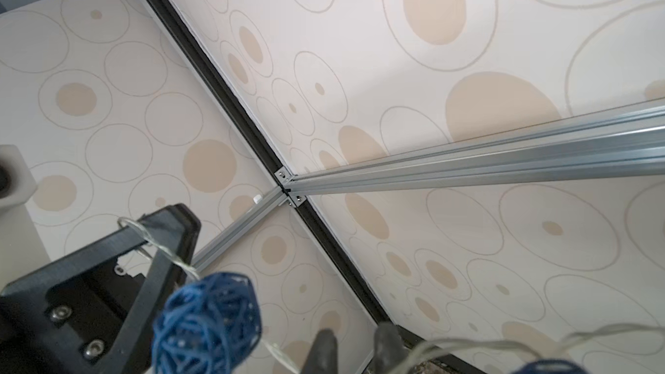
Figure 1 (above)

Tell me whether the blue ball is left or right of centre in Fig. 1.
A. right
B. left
B
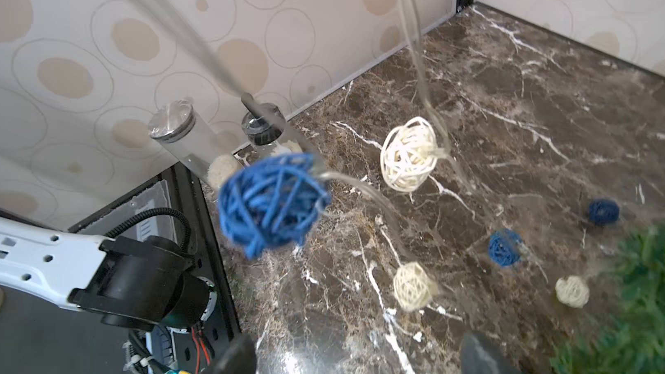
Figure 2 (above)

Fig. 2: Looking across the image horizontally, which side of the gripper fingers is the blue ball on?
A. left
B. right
B
